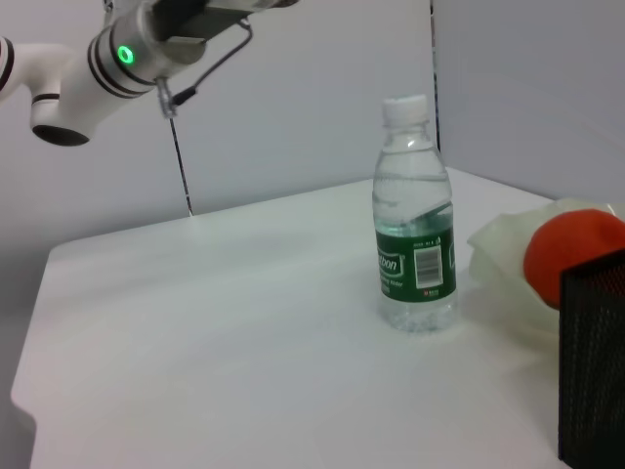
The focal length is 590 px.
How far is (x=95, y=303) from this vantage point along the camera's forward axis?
0.599 meters

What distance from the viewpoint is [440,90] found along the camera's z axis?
0.901 m

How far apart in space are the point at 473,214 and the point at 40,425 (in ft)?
1.681

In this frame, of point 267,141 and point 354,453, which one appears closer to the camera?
point 354,453

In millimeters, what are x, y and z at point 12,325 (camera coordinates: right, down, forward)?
(-430, 126, 838)

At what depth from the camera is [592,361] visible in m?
0.275

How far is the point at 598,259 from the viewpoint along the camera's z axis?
0.953ft

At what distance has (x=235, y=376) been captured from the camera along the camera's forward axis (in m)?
0.437

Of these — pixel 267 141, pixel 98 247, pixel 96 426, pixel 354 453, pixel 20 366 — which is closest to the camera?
pixel 354 453

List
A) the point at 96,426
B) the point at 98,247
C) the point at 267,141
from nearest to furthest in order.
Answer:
the point at 96,426 → the point at 98,247 → the point at 267,141

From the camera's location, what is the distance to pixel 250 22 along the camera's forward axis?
810mm

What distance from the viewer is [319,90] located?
2.839ft

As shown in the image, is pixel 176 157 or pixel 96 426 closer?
pixel 96 426

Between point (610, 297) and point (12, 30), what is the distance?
746 mm

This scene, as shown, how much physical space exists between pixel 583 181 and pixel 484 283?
0.268m

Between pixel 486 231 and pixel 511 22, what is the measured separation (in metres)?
0.343

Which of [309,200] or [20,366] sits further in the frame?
[309,200]

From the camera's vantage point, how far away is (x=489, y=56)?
77.2 centimetres

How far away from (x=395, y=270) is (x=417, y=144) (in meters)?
0.094

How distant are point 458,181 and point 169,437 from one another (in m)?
0.602

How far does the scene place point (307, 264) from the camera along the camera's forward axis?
0.629m

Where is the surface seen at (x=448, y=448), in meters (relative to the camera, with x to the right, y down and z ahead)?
(0.073, 0.120, 0.337)

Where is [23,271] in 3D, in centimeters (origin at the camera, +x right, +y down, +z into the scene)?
(-40.5, 4.8, 82.0)
